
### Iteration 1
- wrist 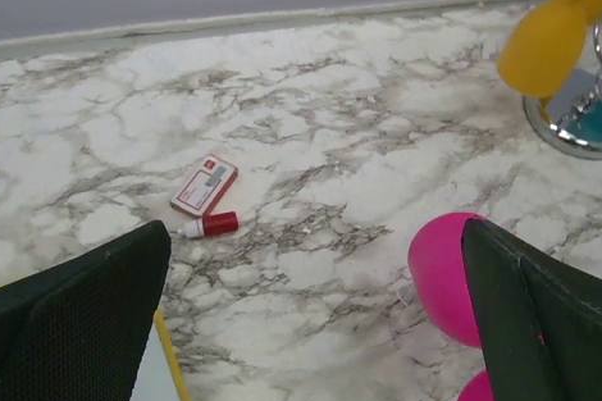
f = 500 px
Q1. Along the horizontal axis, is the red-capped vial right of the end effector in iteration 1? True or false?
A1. false


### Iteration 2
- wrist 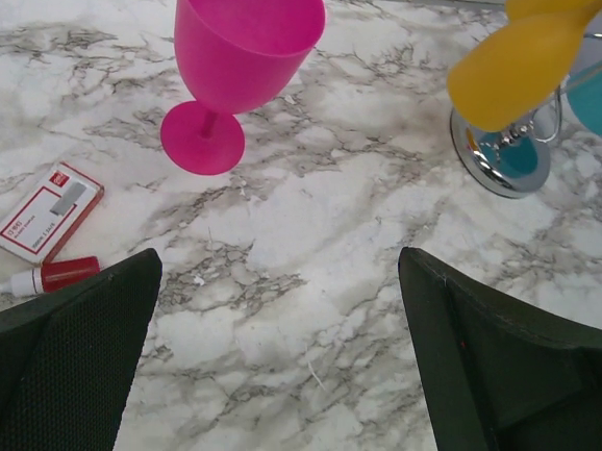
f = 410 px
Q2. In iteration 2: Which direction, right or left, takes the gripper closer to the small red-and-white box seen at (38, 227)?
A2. left

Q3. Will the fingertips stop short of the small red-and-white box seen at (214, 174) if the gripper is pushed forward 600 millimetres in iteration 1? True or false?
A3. false

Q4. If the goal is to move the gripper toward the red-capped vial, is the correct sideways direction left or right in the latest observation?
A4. left

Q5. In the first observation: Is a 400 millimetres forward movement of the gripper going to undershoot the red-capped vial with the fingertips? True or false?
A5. false

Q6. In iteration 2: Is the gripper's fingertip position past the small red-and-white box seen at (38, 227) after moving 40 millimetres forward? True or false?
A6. false

